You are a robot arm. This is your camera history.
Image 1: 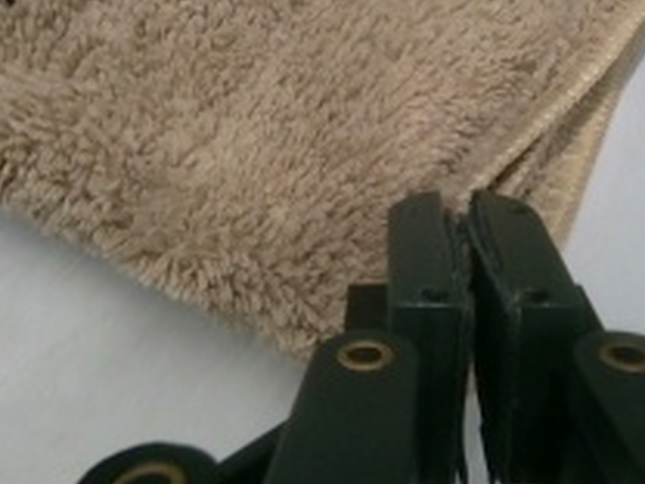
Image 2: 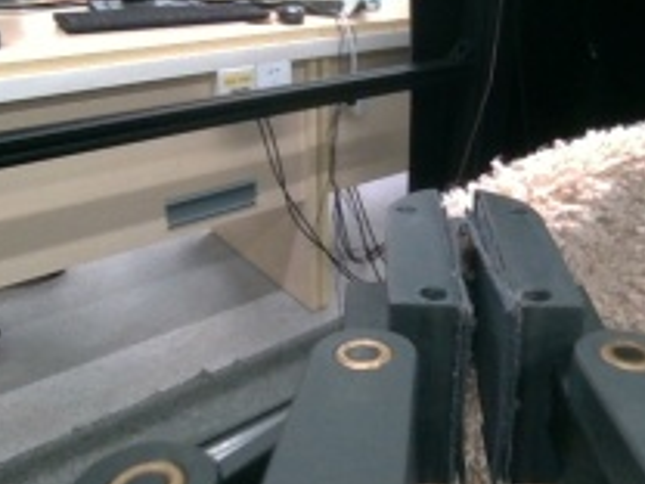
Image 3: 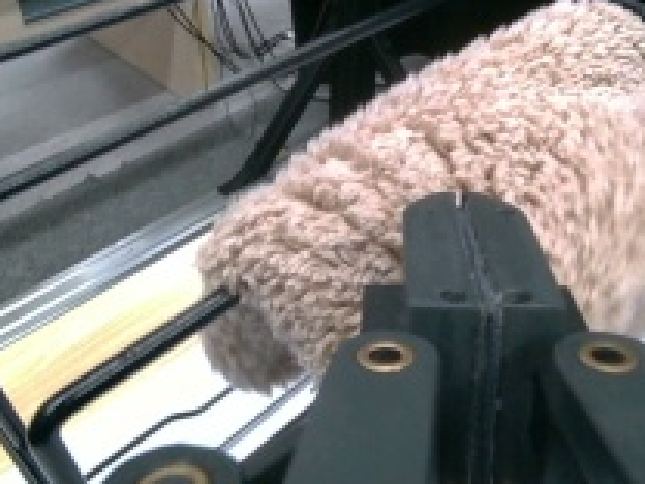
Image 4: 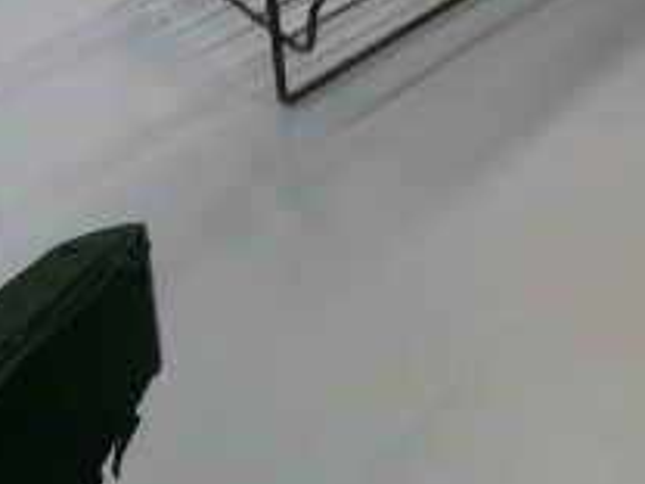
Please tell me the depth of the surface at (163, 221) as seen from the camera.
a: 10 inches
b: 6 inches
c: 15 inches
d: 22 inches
a: 10 inches
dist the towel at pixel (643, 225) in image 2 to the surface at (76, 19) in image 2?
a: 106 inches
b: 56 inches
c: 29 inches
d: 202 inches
b: 56 inches
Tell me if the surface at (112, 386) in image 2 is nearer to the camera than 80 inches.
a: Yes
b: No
a: Yes
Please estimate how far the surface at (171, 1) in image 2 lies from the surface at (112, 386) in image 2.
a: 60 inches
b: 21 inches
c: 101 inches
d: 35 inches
d: 35 inches
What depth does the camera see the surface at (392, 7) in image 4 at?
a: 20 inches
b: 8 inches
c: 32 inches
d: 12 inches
d: 12 inches
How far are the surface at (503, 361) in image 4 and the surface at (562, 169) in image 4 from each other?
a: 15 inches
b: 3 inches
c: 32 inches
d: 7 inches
b: 3 inches
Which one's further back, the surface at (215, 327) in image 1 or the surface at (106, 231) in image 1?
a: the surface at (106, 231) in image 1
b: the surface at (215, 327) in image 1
b: the surface at (215, 327) in image 1
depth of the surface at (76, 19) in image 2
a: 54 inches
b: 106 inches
a: 54 inches
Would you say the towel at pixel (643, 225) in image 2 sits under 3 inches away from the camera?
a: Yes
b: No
b: No
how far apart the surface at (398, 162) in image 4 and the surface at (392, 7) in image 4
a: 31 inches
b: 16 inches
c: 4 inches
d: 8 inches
c: 4 inches
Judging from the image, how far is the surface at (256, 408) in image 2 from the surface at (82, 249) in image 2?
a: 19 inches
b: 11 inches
a: 19 inches
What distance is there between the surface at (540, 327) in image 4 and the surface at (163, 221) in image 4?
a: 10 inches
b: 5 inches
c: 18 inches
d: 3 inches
b: 5 inches
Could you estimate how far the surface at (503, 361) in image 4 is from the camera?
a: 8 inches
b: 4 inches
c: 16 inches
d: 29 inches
a: 8 inches
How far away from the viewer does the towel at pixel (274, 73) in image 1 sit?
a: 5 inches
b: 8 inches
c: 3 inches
a: 5 inches
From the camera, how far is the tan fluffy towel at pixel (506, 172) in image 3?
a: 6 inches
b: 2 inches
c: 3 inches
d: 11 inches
a: 6 inches
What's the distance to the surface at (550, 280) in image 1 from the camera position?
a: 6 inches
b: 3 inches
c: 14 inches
b: 3 inches
